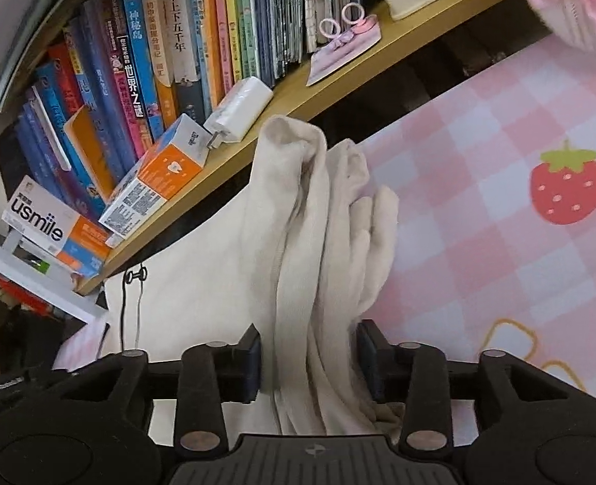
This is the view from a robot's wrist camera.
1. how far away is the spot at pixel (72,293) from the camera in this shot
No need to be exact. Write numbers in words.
four hundred eighty millimetres
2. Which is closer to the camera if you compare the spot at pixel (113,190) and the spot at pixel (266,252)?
the spot at pixel (266,252)
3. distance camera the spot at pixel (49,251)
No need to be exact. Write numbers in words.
four hundred four millimetres
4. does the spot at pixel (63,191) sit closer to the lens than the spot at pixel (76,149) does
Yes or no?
no
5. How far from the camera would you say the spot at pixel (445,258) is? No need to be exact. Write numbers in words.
one hundred sixty millimetres
